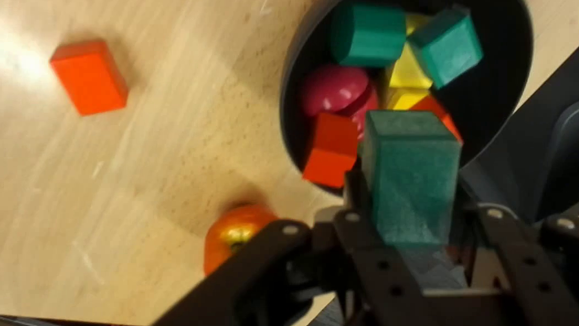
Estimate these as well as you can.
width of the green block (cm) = 3
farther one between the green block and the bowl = bowl
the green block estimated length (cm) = 5
